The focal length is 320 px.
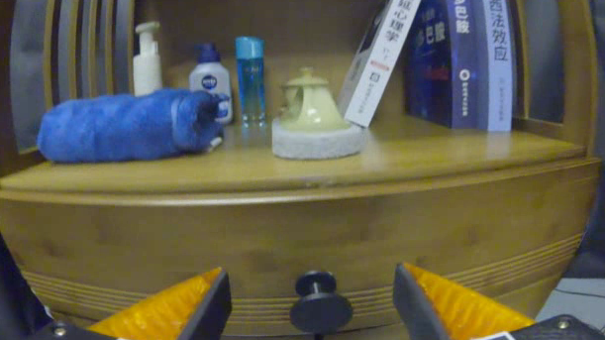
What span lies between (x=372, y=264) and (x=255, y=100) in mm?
340

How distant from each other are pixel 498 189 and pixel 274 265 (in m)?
0.172

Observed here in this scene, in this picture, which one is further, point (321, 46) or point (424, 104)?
point (321, 46)

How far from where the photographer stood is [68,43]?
11.13 inches

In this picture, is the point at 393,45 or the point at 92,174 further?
the point at 393,45

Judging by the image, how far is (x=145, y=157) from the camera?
262 mm

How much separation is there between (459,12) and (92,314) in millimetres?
534

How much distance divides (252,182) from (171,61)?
426 millimetres

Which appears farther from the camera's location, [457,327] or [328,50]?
[328,50]

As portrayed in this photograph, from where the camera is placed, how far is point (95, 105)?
256 mm

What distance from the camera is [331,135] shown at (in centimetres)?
24.6

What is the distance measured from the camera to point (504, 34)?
29.1cm

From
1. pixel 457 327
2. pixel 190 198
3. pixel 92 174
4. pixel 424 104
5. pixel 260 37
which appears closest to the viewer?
pixel 457 327

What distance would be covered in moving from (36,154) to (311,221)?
0.282 meters

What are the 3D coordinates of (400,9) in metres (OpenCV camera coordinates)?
(0.123, -0.230, 0.348)

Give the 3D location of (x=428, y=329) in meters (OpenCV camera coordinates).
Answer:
(0.043, 0.065, 0.095)

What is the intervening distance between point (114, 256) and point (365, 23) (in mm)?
550

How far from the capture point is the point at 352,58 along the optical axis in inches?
21.10

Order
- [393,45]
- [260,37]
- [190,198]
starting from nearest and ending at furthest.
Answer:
[190,198] → [393,45] → [260,37]

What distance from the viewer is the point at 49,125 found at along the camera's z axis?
0.768ft

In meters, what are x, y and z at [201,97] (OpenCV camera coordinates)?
(-0.096, -0.077, 0.290)

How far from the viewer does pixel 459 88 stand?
0.343 metres

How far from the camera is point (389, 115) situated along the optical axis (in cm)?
50.5
